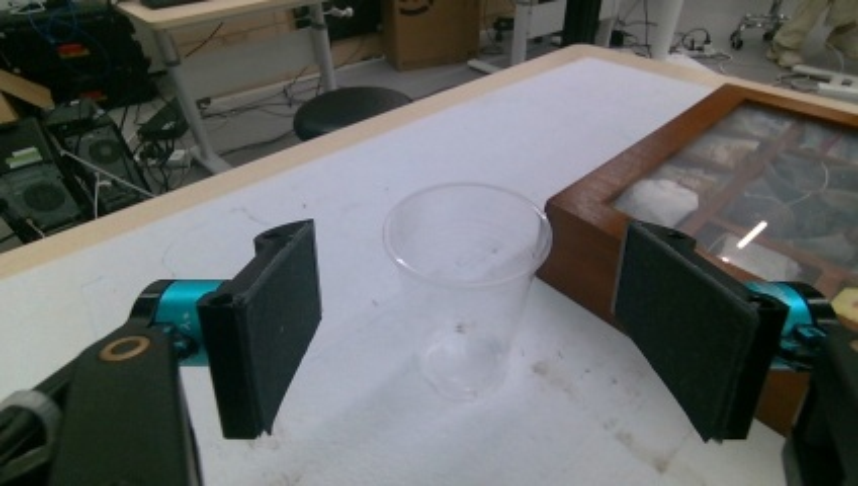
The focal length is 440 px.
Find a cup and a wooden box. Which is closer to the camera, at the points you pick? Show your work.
Cup: pixel (466, 229), depth ≈ 21.6 cm
Wooden box: pixel (743, 169), depth ≈ 29.4 cm
Compare the depths: 21.6 < 29.4
Closer: cup
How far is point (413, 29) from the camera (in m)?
2.464
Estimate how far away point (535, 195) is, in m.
0.369
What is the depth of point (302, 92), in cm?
235.9
